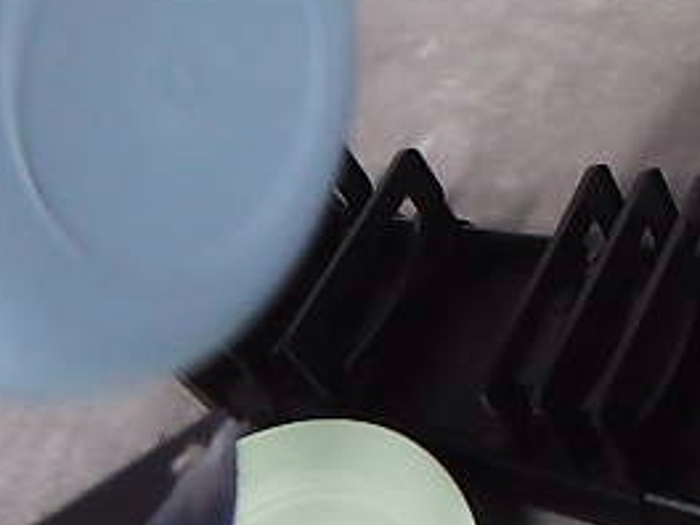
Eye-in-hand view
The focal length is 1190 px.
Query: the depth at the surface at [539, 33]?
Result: 25.6 in.
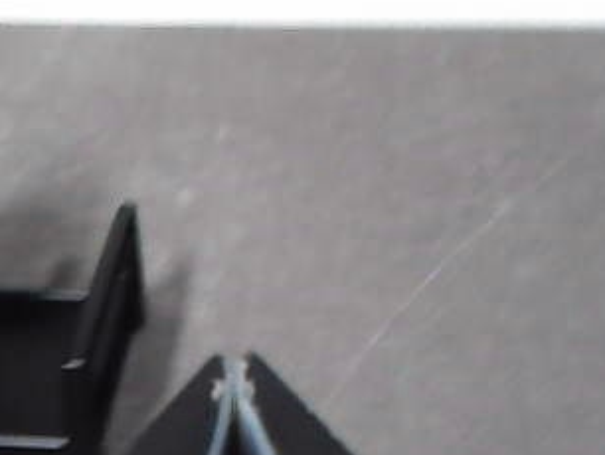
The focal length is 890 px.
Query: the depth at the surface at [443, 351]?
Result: 19.3 in.
